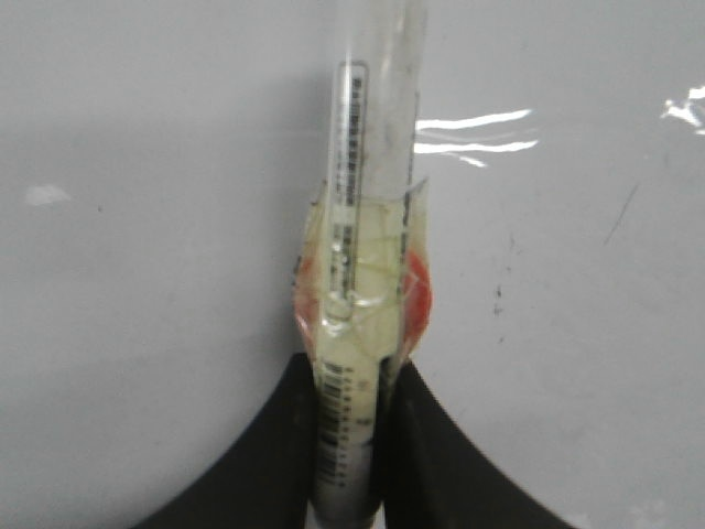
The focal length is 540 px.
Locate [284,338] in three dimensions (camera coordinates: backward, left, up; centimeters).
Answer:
(-13.8, 1.7, -2.4)

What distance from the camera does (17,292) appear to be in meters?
0.131

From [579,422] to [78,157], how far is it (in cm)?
14.4

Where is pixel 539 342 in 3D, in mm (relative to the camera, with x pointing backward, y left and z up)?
(-144, -49, -26)

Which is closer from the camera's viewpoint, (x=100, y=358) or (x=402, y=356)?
(x=402, y=356)

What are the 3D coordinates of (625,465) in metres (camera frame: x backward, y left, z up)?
(-0.152, -0.075, -0.062)

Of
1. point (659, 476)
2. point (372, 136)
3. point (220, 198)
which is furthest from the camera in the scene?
point (659, 476)

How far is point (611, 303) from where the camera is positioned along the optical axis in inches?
5.64

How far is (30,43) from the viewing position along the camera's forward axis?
123 millimetres

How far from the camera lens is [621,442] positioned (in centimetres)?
15.1

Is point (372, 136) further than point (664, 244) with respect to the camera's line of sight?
No

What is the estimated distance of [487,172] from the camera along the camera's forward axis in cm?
13.5

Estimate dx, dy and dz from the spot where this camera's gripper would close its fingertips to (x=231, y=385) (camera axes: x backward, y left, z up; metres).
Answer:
(-0.022, 0.030, -0.003)

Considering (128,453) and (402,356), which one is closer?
(402,356)

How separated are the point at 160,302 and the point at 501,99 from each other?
0.318ft

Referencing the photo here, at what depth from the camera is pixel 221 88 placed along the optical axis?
128mm

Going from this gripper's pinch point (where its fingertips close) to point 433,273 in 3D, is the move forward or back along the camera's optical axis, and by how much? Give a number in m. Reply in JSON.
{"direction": "forward", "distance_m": 0.021}

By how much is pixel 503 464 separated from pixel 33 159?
5.57 inches

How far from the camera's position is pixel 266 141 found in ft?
0.427

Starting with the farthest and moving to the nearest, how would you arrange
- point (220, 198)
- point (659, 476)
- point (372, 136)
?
point (659, 476) → point (220, 198) → point (372, 136)

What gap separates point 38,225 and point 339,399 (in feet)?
0.280

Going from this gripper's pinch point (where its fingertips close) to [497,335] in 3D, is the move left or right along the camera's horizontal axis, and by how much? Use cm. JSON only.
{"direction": "right", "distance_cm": 3.8}

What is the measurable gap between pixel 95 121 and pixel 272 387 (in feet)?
0.252

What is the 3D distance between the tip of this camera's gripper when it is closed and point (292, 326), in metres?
0.028

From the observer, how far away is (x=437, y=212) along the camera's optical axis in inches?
5.33

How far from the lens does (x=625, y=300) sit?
143 millimetres

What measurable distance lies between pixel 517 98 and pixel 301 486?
10.3 cm
